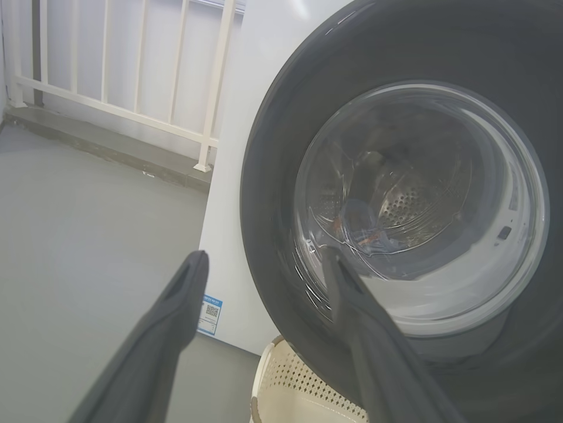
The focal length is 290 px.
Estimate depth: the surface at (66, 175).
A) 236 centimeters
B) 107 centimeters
B
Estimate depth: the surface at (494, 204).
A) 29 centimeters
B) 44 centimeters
B
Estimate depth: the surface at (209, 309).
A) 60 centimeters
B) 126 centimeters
A
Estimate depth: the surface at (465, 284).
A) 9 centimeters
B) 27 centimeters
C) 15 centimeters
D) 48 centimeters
D
